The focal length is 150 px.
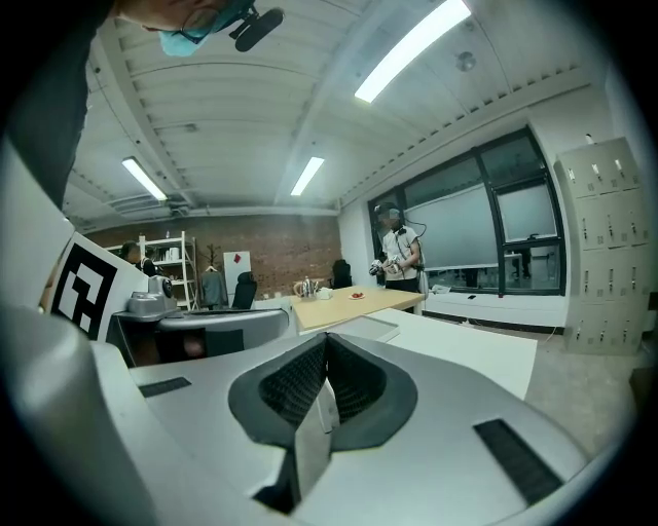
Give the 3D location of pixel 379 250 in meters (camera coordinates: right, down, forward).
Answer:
(1.191, -0.225, 3.603)

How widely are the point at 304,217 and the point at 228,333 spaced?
4251mm

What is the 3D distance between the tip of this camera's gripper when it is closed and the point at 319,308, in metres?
1.106

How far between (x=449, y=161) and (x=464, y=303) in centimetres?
225.0

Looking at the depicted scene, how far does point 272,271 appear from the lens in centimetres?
370.3

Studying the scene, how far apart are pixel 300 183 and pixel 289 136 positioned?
80.3cm

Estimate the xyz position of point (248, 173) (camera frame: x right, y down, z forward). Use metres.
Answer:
(-1.463, -1.552, 2.391)

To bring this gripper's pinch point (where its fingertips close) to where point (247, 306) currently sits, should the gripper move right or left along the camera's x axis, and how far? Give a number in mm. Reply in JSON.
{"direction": "left", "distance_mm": 1013}

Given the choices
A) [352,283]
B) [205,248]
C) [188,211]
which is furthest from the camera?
[352,283]

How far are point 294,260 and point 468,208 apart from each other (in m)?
3.778

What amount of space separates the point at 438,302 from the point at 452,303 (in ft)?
0.782

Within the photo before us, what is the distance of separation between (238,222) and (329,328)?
3660 millimetres

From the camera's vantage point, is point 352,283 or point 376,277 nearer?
point 376,277

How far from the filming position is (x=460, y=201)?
1951mm

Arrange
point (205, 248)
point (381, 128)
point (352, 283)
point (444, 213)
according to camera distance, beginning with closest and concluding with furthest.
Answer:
point (381, 128), point (444, 213), point (205, 248), point (352, 283)

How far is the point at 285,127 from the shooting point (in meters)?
1.574

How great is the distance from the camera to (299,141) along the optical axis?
164.7 cm

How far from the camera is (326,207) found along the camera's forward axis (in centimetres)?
438.9

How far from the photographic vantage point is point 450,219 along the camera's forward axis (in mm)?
2137

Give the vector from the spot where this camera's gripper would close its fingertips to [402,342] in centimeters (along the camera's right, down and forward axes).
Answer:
(28.7, 26.9, 42.1)

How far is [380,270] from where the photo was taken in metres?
1.670

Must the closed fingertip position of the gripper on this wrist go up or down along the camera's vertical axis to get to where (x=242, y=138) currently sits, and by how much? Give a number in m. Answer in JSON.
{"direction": "up", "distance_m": 1.660}

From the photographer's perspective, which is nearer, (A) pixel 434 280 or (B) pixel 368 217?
(A) pixel 434 280

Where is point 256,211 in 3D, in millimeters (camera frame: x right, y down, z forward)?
(-1683, -1113, 3288)

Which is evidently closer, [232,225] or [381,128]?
[381,128]

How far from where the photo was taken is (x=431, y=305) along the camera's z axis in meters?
2.223

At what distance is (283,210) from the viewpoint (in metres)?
3.580
